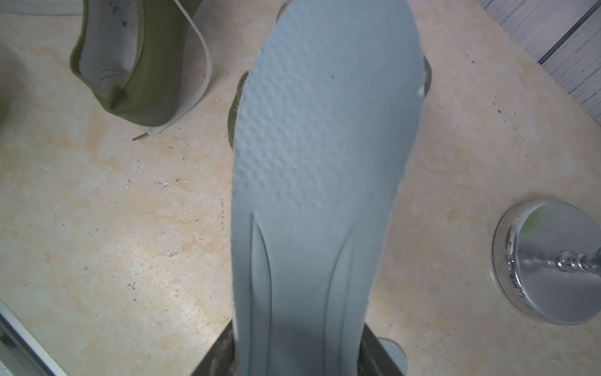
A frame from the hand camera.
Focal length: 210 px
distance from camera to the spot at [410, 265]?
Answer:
26.2 centimetres
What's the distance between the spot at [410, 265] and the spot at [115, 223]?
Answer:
35.1 centimetres
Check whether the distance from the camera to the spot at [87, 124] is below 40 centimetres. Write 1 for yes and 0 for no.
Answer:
1
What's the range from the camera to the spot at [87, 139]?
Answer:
24.7 centimetres
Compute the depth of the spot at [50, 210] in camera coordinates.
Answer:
23.4 centimetres
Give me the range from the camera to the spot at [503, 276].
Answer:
26.4 centimetres
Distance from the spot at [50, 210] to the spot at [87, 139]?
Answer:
8.2 centimetres
